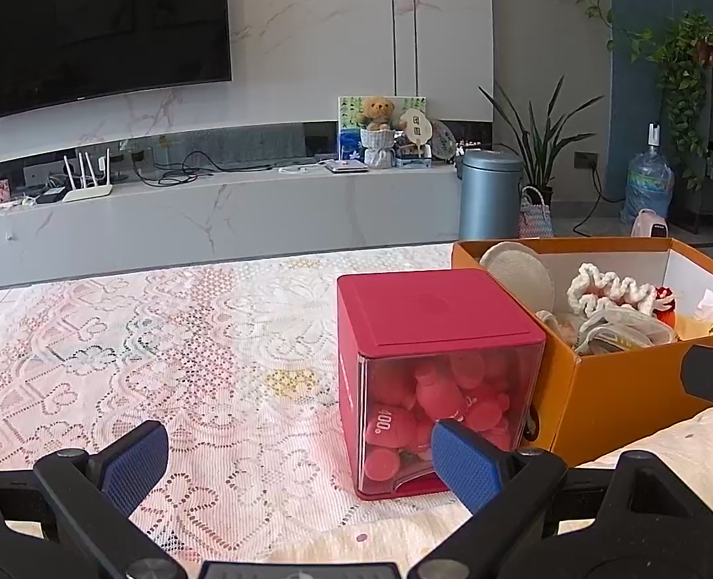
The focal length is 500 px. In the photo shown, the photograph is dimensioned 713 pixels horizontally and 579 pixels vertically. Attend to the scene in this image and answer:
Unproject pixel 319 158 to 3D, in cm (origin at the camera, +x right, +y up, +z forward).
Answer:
(-15.1, 56.0, 206.7)

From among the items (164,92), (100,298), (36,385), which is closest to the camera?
(36,385)

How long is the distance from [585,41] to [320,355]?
7.932 feet

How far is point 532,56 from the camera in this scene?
2093mm

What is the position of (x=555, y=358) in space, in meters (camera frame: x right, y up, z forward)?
(0.121, -0.040, 0.283)

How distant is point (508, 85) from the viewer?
83.77 inches

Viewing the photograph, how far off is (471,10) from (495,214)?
0.968m

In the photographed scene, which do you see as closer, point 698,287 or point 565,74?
point 698,287

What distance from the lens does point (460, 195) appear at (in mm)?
1995

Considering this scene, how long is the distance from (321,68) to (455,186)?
725mm

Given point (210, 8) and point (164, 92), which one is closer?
point (210, 8)

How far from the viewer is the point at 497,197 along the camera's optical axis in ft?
5.907

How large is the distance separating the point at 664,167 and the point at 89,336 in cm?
264.5

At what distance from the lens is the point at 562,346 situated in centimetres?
27.5

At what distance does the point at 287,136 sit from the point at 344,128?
0.240 m

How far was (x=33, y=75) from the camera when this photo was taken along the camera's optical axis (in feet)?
5.006

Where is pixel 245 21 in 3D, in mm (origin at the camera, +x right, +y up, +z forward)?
(-415, 1079, 1748)

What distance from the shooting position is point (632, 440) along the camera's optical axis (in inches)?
11.57

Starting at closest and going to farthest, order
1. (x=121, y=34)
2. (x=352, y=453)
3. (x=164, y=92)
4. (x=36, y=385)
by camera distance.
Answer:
(x=352, y=453) → (x=36, y=385) → (x=121, y=34) → (x=164, y=92)

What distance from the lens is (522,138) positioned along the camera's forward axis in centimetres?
220.9

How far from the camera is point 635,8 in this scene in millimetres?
2063

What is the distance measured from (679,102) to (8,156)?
332.6 centimetres

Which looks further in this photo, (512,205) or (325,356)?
(512,205)
